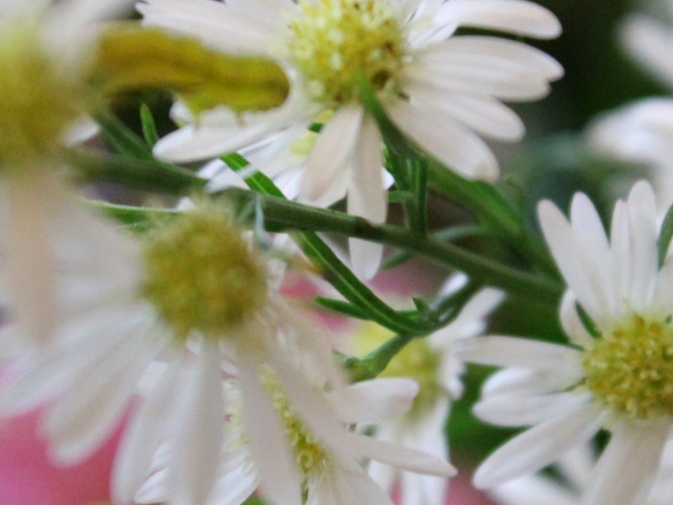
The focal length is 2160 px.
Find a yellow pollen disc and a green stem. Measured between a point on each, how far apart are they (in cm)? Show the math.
Yellow pollen disc: pixel (5, 100), depth ≈ 8.6 cm
Green stem: pixel (324, 224), depth ≈ 9.7 cm
Offset across the image ≈ 1.3 cm
Depth offset = 9.7 - 8.6 = 1.1 cm
Distance = √(offset across the image² + depth offset²) = √(1.3² + 1.1²) = 1.7 cm
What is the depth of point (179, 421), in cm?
9.3
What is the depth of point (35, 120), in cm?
8.6
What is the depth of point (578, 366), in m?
0.102
